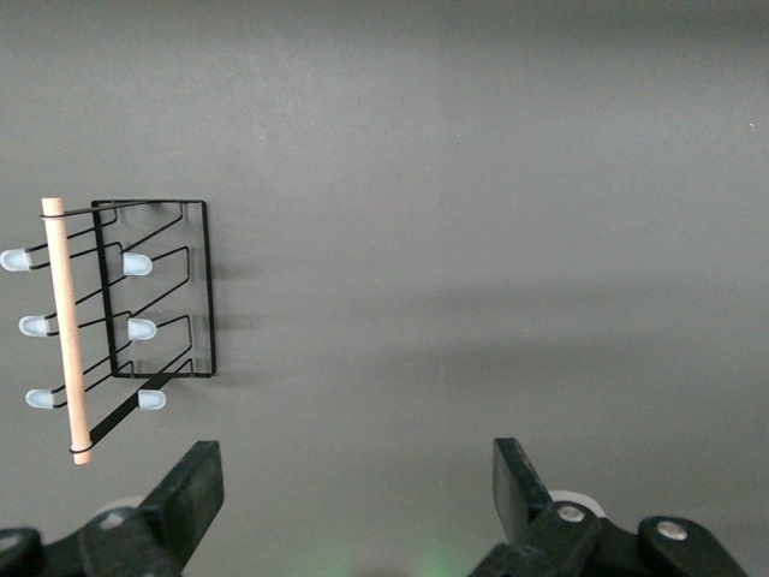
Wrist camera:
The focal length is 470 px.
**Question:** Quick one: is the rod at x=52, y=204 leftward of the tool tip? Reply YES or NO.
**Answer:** YES

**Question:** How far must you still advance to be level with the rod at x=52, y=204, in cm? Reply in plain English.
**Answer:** Projected onto the approach axis, the distance from the fingertips to the rod at x=52, y=204 comes to 22.8 cm.

